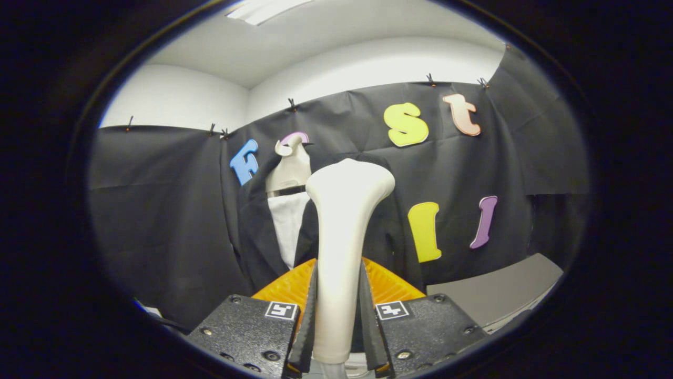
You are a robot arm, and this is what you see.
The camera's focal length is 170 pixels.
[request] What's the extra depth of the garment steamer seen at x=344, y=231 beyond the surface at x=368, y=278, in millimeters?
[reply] 27mm
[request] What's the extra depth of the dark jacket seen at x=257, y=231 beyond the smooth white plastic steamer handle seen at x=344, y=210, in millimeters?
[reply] 203mm
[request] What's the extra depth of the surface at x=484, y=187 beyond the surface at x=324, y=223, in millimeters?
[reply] 419mm
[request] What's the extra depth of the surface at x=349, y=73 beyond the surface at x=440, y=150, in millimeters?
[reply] 319mm
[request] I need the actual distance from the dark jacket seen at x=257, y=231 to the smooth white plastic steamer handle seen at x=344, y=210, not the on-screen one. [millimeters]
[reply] 292mm
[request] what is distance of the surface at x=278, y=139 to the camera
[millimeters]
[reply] 881mm
